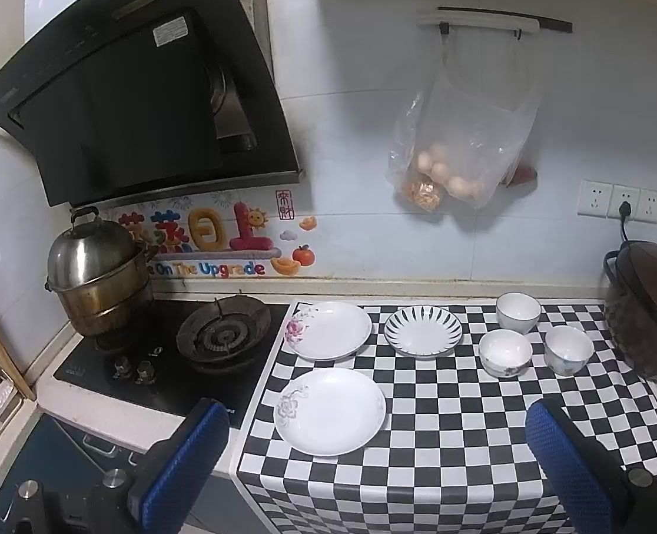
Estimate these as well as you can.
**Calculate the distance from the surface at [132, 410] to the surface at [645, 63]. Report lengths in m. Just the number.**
1.448

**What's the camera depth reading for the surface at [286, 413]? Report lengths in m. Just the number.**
0.661

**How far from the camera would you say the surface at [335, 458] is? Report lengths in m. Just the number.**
0.571

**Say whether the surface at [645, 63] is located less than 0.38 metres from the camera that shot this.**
no

